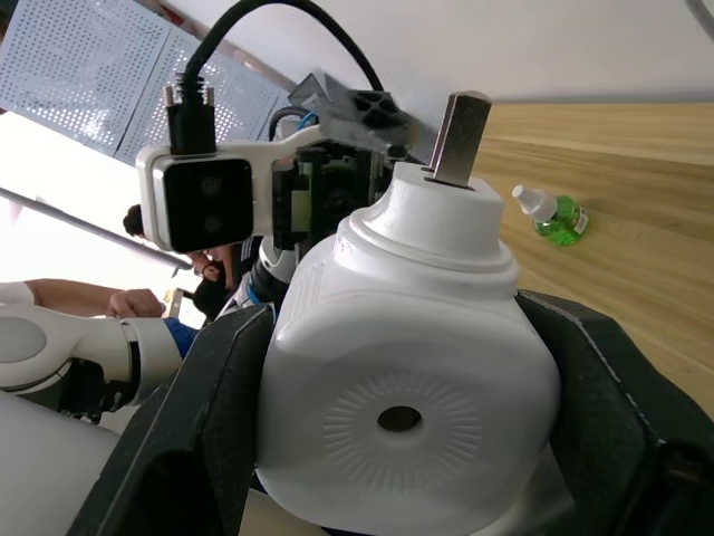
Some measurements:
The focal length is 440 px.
Prompt: Let's figure out how wide the green bottle is. (Unit: centimeters) No need to be exact.
Response: 4

Prompt: Which one is physically bigger: the green bottle, or the small white cap?
Response: green bottle

Prompt: For a 5 cm opening, is the small white cap narrow enough? Yes or no?
Response: Yes

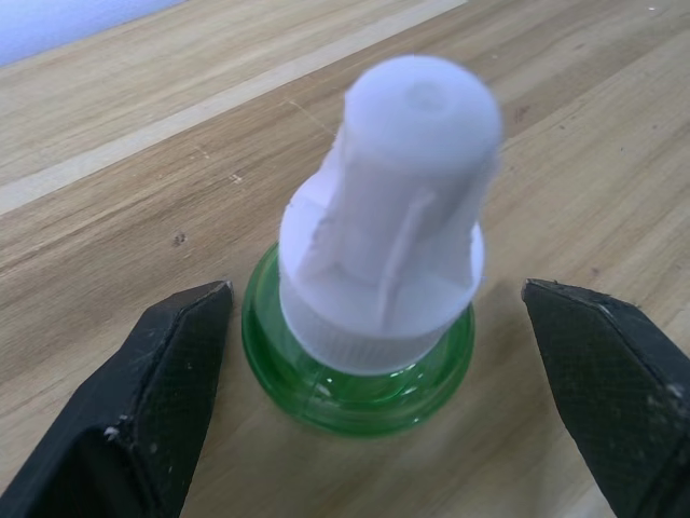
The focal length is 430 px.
Prompt: Let's figure out how wide the bottle is. (Unit: centimeters) No need to be exact.
Response: 3

